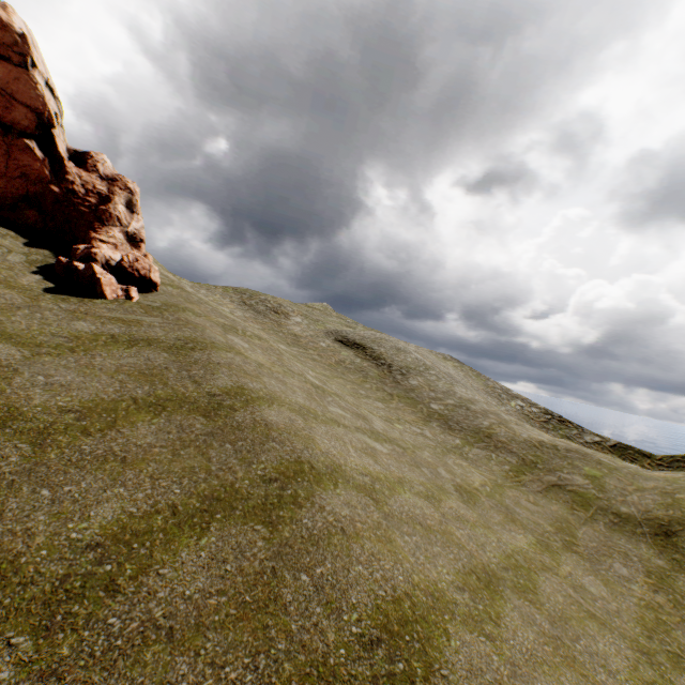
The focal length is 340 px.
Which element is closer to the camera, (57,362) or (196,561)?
(196,561)

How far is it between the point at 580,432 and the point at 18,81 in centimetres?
5211

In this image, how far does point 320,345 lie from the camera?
3203cm

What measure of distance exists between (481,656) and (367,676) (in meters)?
2.33

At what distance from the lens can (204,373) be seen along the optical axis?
9.85 metres

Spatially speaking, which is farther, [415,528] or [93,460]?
[415,528]

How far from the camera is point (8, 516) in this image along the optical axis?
16.1 ft

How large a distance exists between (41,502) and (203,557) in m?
2.62

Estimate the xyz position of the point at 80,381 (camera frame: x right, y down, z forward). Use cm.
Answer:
(-594, 89, 778)

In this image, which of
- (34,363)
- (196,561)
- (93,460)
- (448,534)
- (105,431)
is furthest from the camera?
(448,534)

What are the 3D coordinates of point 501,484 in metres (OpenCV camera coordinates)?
(7.82, 6.98, 16.86)

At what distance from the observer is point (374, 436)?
13930mm

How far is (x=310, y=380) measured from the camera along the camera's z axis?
15508mm

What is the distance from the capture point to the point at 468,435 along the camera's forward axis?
21625mm

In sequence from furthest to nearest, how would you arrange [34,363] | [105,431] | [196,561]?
1. [34,363]
2. [105,431]
3. [196,561]

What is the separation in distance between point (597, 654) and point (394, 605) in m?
6.09

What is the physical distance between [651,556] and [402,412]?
13.0 m

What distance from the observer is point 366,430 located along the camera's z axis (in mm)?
13992

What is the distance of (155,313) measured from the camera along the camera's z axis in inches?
486

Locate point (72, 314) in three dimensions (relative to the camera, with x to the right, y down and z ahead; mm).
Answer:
(-8032, -843, 10180)

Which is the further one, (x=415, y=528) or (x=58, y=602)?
(x=415, y=528)

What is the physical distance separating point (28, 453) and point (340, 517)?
18.4 feet

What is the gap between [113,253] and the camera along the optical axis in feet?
46.2
